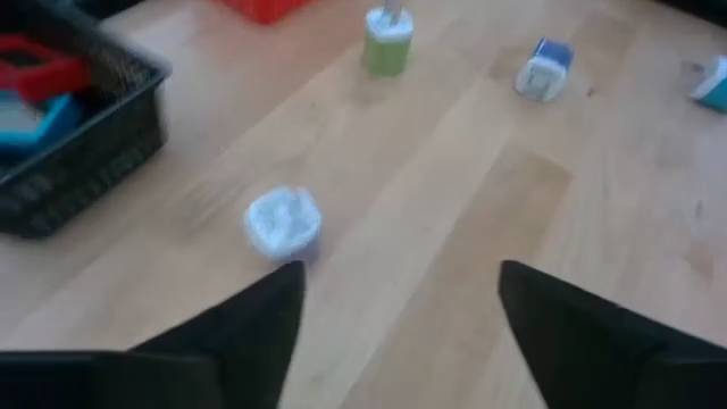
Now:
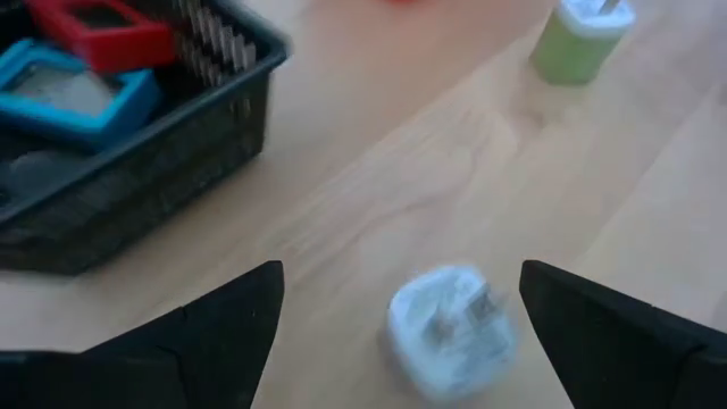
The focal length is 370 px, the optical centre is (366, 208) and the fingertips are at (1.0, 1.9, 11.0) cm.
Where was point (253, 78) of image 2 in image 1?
[145, 92]
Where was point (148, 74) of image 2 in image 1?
[68, 97]
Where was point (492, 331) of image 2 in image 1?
[303, 214]
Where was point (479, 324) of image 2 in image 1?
[296, 212]
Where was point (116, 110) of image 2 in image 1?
[46, 126]
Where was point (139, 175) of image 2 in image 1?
[73, 163]
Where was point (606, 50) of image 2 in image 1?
[403, 50]
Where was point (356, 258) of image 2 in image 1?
[237, 205]
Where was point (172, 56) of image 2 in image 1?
[86, 82]
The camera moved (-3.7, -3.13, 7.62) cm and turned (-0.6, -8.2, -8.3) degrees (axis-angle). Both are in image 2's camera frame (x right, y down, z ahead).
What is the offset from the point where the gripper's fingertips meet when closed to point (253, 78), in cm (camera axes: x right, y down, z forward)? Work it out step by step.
Match in image 1: (145, 92)
Lens distortion: small, but the parallax is too slight for a reliable depth
Depth by eye ≈ 11.0 cm
Right of the camera = (x − centre x) × depth ÷ focal length = (253 − 366) × 11.0 ÷ 370 = -3.4 cm
Down from the camera = (y − centre y) × depth ÷ focal length = (78 − 208) × 11.0 ÷ 370 = -3.9 cm
Offset = (right, down, depth) − fingertips = (-3.4, -3.9, 11.0) − (1.0, 1.9, 11.0) = (-4.4, -5.8, 0.0) cm
Between the fingers? no
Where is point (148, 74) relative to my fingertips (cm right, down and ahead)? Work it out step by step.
Match in image 1: (68, 97)
Lens distortion: small, but the parallax is too slight for a reliable depth
Depth by eye ≈ 15.3 cm
Right of the camera ≈ -9.2 cm
Down from the camera ≈ -5.6 cm
Offset = (right, down, depth) − fingertips = (-9.2, -5.6, 15.3) − (1.0, 1.9, 11.0) = (-10.2, -7.5, 4.3) cm
Between the fingers? no
